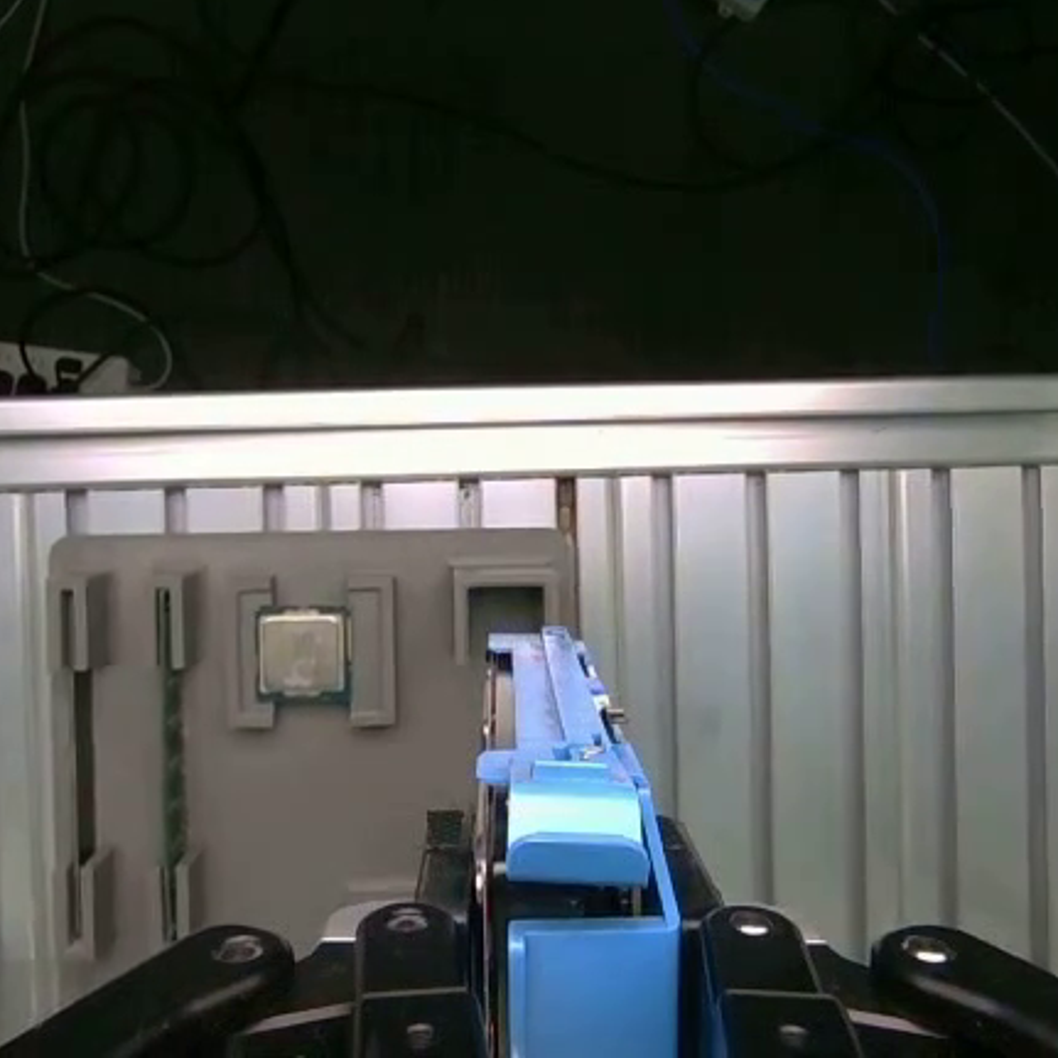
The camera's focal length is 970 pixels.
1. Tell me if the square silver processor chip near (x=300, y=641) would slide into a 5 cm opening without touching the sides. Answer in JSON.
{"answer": true}
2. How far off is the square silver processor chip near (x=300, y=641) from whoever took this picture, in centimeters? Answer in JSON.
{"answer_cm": 37.6}
